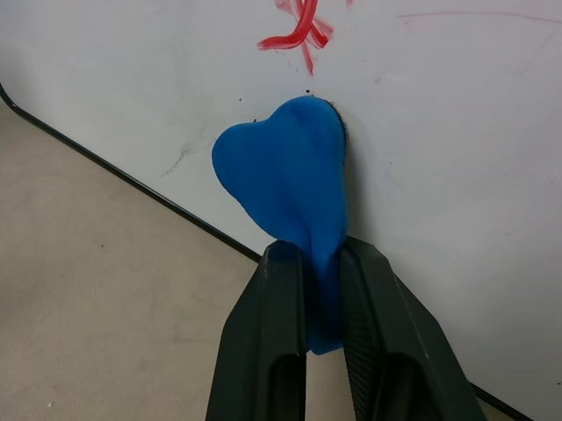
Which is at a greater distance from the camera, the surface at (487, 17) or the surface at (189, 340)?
surface at (189, 340)
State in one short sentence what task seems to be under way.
The gripper seems to be wiping marks off a whiteboard.
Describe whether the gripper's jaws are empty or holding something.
Holding something
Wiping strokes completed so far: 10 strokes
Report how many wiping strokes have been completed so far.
10 strokes
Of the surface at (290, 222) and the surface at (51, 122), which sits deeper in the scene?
surface at (51, 122)
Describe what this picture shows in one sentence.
A dark gripper holds a soft blue item against a white board with red marks on it, above a plain beige surface.
